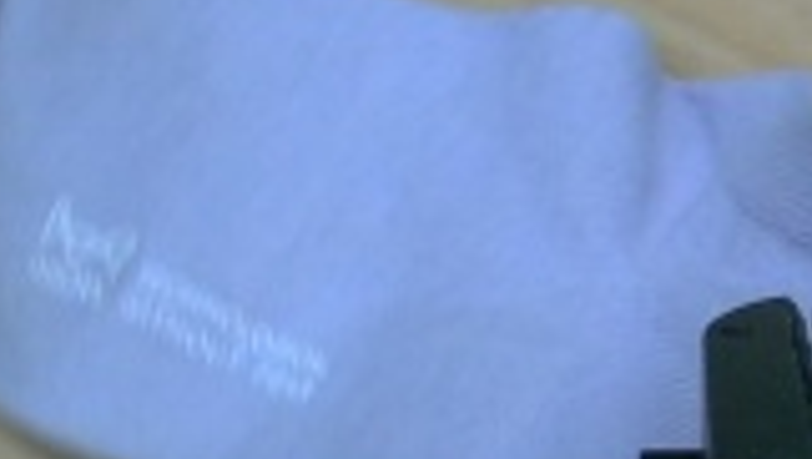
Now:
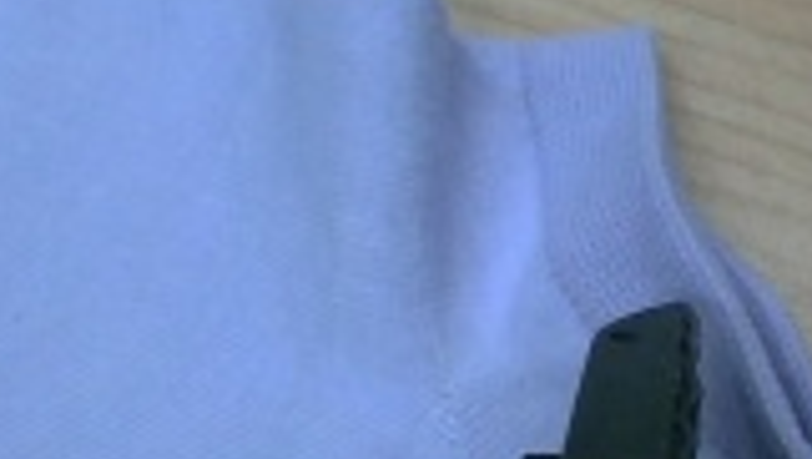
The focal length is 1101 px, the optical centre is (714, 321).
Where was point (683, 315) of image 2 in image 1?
on the gripper
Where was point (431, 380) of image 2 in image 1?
moved
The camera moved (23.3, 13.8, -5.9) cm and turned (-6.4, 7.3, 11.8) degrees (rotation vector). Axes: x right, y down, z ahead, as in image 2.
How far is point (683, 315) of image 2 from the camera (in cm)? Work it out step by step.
In image 1: it moves with the camera, so can't triangulate
Depth ≈ 9.3 cm
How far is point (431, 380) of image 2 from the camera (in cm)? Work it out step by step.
In image 1: it moved, so can't triangulate
Depth ≈ 10.4 cm
